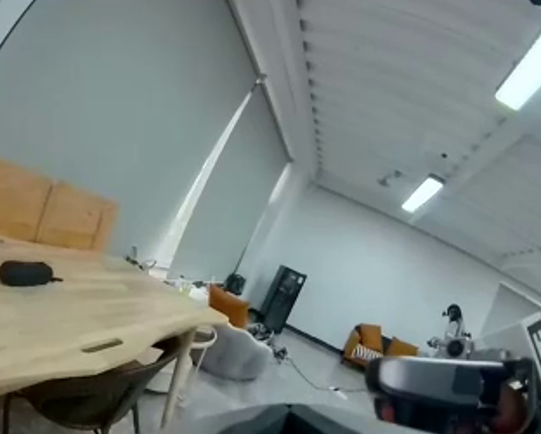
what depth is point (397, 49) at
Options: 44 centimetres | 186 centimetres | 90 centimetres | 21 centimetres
186 centimetres
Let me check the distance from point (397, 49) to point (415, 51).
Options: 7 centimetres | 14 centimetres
14 centimetres
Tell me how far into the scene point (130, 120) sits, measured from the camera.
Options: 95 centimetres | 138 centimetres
138 centimetres
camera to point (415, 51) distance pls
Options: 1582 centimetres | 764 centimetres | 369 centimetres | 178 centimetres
178 centimetres
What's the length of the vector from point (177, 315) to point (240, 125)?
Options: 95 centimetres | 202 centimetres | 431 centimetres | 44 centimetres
202 centimetres
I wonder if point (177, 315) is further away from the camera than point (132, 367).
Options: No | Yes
Yes
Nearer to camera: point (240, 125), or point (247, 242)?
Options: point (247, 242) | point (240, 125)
point (240, 125)
